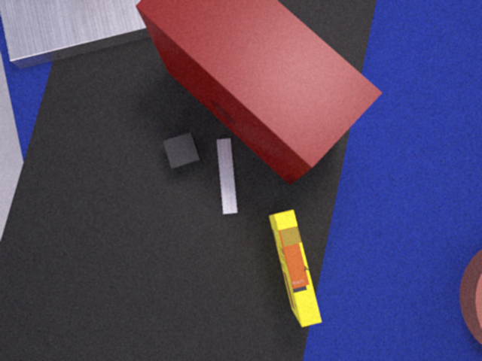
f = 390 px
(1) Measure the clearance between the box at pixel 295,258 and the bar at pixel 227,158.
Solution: roughly 2.9 cm
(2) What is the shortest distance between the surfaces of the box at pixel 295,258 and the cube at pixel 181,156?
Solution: roughly 7.6 cm
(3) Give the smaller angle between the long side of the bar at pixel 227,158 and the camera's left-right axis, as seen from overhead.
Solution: roughly 85 deg
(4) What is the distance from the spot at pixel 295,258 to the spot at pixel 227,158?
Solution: roughly 11.4 cm
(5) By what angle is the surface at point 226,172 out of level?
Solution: roughly 0 deg
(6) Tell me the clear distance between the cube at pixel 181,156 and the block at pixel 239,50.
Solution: roughly 2.8 cm
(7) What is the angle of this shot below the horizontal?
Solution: roughly 84 deg
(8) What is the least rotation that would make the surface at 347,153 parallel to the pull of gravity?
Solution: roughly 86 deg
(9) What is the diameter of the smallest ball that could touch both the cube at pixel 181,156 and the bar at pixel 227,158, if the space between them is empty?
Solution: roughly 1.5 cm
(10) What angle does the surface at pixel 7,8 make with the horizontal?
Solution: roughly 0 deg
